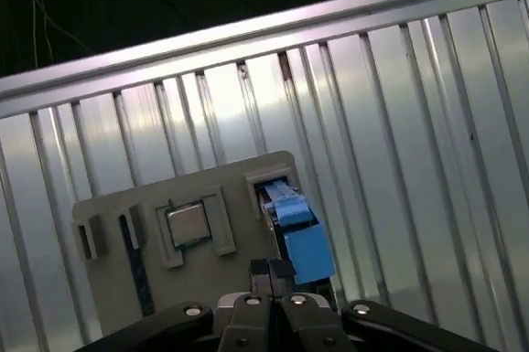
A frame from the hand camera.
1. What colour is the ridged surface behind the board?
Silvery grey
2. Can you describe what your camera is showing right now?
My dark gripper is reaching towards a grey board that holds a small square metallic piece and a blue item, all resting against a ridged silvery surface.
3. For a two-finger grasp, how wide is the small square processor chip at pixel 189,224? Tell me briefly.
That'd be about 0.033 m.
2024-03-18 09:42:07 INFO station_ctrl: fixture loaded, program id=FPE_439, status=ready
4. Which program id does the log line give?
FPE_439
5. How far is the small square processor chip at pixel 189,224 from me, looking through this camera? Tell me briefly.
The depth is 0.321 m.
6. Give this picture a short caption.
Gripper over a grey parts board
